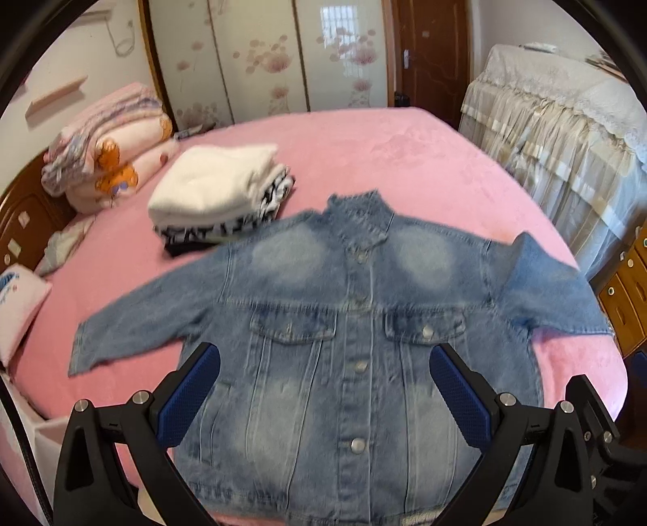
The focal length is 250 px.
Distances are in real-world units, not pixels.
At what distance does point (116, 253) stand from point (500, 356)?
3.124 feet

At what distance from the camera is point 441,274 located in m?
0.392

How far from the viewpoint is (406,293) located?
0.377m

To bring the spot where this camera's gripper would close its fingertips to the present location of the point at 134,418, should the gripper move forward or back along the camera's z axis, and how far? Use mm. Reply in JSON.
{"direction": "back", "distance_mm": 79}

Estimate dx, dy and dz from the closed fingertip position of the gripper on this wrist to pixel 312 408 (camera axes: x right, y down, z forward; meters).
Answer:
(-0.012, 0.129, 0.147)

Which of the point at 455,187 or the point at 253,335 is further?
the point at 455,187

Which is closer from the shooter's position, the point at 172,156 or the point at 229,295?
the point at 229,295

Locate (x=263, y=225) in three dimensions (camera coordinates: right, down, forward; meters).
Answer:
(-0.125, -0.104, 0.504)

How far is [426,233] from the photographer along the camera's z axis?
45.9cm

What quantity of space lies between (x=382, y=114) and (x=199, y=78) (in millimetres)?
1699

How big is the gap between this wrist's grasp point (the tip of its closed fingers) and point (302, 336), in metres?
0.226

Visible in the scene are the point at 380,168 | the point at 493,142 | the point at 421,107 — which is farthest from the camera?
the point at 421,107

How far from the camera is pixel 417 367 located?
297 millimetres

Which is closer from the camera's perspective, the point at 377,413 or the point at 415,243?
the point at 377,413

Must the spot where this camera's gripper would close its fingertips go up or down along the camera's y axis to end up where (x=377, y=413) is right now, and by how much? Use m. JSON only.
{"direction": "down", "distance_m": 0.133}

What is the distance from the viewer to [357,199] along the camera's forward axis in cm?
54.1

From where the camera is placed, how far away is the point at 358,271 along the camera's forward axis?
41.9 centimetres

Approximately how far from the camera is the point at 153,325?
368mm

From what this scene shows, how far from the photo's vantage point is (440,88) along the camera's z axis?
1.948 metres

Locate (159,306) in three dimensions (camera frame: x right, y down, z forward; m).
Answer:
(-0.314, 0.059, 0.404)

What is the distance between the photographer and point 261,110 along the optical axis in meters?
1.788

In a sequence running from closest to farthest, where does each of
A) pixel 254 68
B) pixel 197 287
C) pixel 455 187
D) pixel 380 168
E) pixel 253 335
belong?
pixel 253 335
pixel 197 287
pixel 455 187
pixel 380 168
pixel 254 68

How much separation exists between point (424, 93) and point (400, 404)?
9.739 feet

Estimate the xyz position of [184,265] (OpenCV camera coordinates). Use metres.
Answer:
(-0.297, -0.022, 0.477)

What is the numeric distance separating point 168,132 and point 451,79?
9.133ft

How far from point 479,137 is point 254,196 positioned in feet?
5.354

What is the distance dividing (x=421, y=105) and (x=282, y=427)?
3035mm
